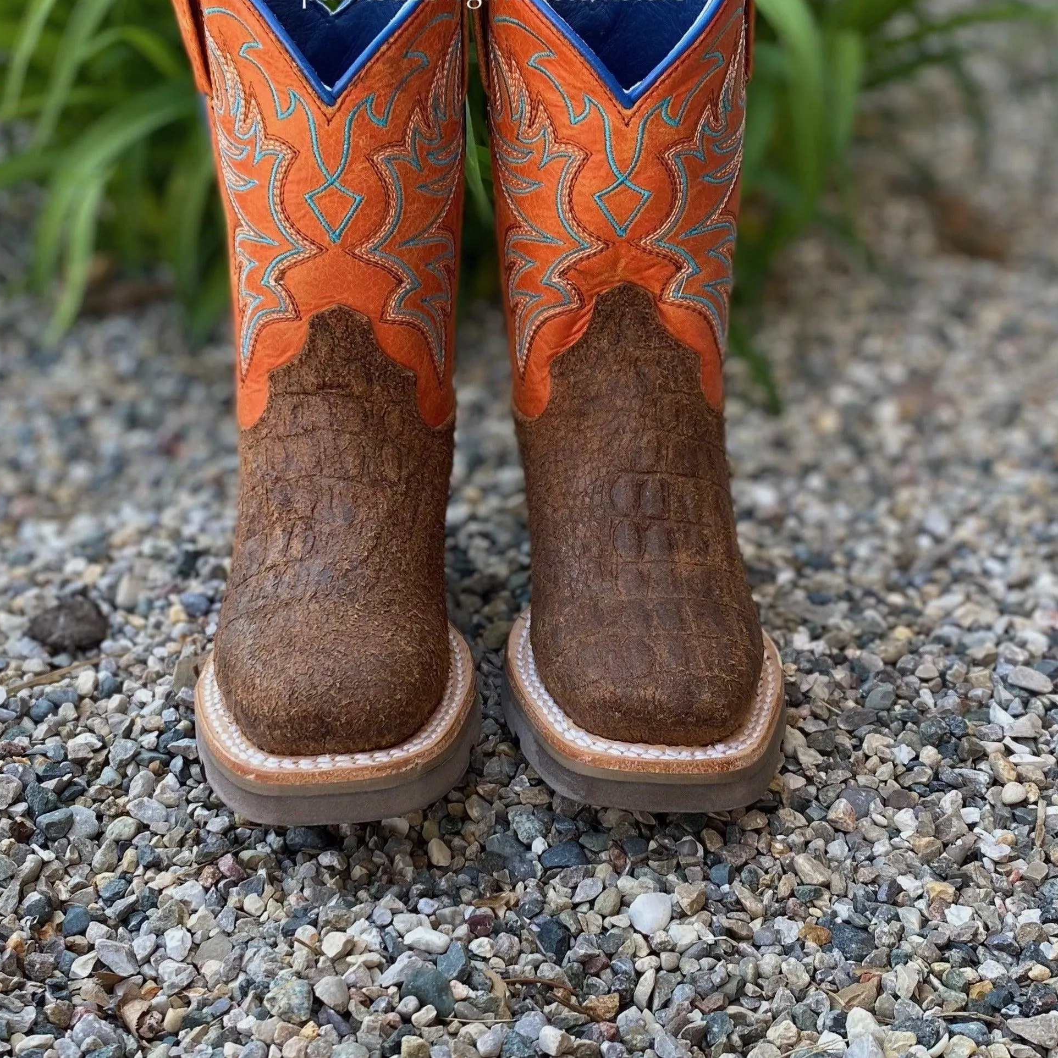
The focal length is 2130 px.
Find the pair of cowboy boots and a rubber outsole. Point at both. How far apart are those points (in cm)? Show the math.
Pair of cowboy boots: at (386, 331), depth ≈ 68.3 cm
Rubber outsole: at (339, 773), depth ≈ 63.2 cm
Difference across the image ≈ 13.3 cm
Depth difference = 68.3 - 63.2 = 5.1 cm
Distance = √(difference across the image² + depth difference²) = √(13.3² + 5.1²) = 14.2 cm
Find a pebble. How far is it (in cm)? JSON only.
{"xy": [69, 625], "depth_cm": 75.3}
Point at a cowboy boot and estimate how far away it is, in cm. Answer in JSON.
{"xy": [336, 374], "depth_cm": 68.1}
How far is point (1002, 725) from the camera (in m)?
0.70
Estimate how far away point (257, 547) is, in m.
0.68
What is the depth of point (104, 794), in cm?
68.1
